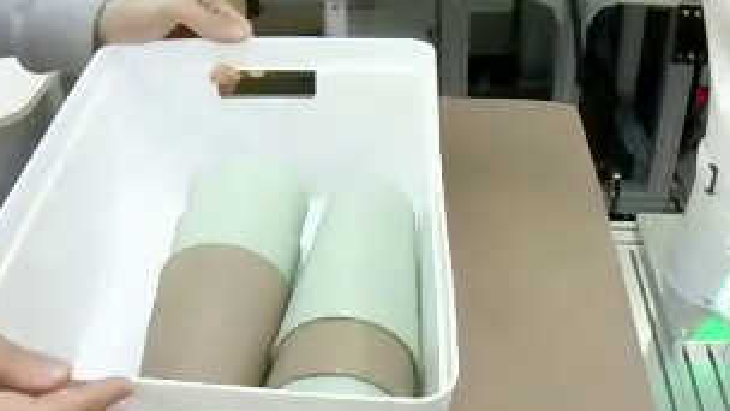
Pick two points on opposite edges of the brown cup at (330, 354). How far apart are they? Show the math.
Real span ≈ 7.2 cm
Edges: (276, 351), (410, 360)
Apparent span = sqrt((410 - 276)^2 + (360 - 351)^2) = 134 px
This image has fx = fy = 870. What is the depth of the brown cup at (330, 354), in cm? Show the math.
Distance = focal length * real span / apparent span = 870 * 7.2 / 134 = 46.7 cm
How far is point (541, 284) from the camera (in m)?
0.800
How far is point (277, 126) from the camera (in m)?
0.651
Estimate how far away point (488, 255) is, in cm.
83.5
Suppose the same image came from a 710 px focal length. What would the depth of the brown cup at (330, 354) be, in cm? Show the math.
Distance = focal length * real span / apparent span = 710 * 7.2 / 134 = 38.1 cm
